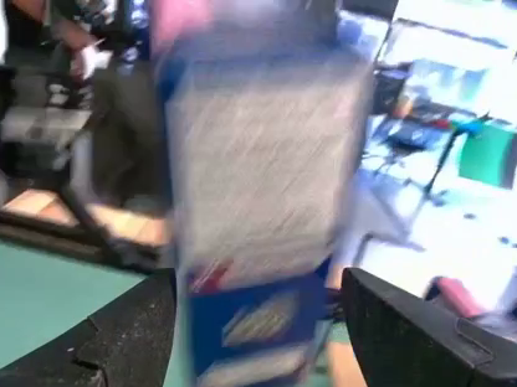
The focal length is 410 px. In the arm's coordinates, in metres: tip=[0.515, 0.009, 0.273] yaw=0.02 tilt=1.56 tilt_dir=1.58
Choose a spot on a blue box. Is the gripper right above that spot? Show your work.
Blue box: at (259, 210)
Going straight down, the gripper lands at: (271, 288)
Gap right in the image ≈ -0.009 m
Gap up in the image ≈ -0.007 m, after correcting for the viewing angle (in raw pixels, the point is above the landing spot)
Image right, in the arm's axes = (cos(yaw), sin(yaw)) = (cos(0.02), sin(0.02)) = (1.000, 0.020)
Image up, in the arm's axes = (-sin(yaw), cos(yaw)) = (-0.020, 1.000)
Move = gap right · image right + gap up · image up = -0.009 · (1.000, 0.020) + (-0.007) · (-0.020, 1.000) = (-0.009, -0.007) m
Target = tip + move = (0.515, 0.009) + (-0.009, -0.007) = (0.506, 0.002) m
Length of the move = √((-0.009)² + (-0.007)²) = 0.011 m
Lined up (within 0.02 m)? 0.011 < 0.02, so yes
